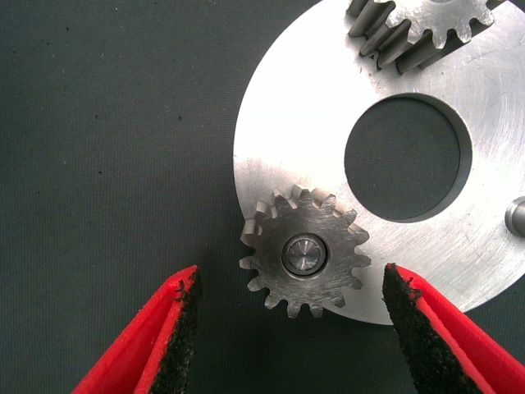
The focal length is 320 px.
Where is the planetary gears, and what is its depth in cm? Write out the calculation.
Pixel: (303, 262)
Edges: (244, 229), (351, 272)
Size in the image = sqrt((351 - 244)^2 + (272 - 229)^2) = 115 px
True size ≈ 3.6 cm
Depth = focal length * true size / size in the image = 320 * 3.6 / 115 = 10.0 cm
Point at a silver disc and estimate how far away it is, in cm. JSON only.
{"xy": [288, 148], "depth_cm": 12.1}
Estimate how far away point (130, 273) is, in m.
0.132
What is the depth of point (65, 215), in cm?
12.9
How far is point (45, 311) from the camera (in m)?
0.134
